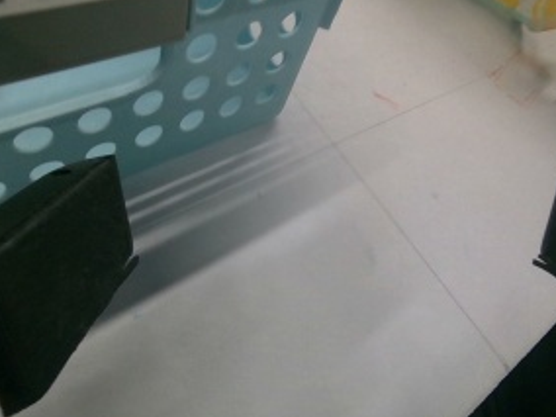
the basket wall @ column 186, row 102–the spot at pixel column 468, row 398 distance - 133 mm
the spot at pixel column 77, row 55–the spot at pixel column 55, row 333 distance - 48 mm
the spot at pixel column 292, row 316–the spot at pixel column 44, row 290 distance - 88 mm
